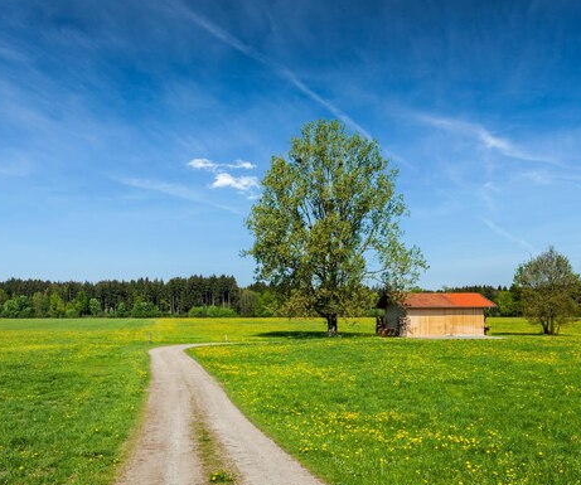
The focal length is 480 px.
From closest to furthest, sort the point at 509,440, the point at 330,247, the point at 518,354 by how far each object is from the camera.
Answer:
1. the point at 509,440
2. the point at 518,354
3. the point at 330,247

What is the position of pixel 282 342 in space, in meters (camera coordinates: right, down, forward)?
(-0.76, 10.97, 52.91)

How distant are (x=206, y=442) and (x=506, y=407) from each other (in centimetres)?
1065

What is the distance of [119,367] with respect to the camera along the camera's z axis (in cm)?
3326

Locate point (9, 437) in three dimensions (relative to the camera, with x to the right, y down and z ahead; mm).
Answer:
(-8186, 5739, 14562)

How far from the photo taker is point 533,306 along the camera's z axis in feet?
215

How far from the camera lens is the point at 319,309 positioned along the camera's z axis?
5552cm

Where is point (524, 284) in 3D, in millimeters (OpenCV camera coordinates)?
(33791, 6057, 67603)

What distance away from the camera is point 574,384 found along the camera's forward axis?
2090cm

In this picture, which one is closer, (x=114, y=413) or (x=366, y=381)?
(x=114, y=413)

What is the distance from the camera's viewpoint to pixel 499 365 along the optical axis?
28.0 meters

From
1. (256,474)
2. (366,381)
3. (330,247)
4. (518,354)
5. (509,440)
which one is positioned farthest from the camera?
(330,247)

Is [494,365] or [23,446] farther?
[494,365]

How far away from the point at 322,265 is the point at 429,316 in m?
17.7

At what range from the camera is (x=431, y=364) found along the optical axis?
2967 centimetres

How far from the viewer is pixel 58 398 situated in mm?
21605

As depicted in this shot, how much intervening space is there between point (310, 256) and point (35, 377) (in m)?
31.2

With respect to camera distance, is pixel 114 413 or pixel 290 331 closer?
pixel 114 413

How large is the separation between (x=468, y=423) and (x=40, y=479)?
464 inches

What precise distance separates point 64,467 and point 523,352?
110 ft

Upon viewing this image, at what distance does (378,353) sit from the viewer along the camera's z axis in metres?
37.2

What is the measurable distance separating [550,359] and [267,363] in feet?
61.4

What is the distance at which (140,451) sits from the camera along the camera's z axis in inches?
511
